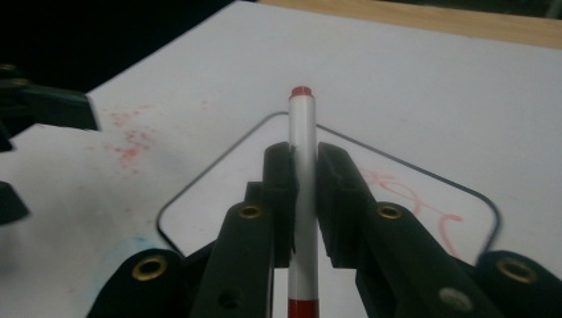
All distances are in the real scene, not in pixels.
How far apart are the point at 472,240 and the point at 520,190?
0.184 feet

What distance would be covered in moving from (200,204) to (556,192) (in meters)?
0.249

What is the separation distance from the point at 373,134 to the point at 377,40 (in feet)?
0.526

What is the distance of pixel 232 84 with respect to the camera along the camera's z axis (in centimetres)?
35.1

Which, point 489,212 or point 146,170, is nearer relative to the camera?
point 489,212

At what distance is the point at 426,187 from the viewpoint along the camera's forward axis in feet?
0.667

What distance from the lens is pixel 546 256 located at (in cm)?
16.4

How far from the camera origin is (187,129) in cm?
31.1

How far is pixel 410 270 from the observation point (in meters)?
0.051

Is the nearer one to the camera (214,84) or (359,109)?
(359,109)

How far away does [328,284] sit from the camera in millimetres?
175

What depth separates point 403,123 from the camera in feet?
0.827

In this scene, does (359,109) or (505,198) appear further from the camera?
(359,109)

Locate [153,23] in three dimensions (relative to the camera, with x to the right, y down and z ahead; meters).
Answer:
(-0.323, -0.344, 0.726)

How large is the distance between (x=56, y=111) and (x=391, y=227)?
199 millimetres

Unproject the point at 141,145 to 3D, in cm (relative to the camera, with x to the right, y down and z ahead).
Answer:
(-15.0, -1.5, 30.9)

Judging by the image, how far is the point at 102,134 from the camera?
0.337m
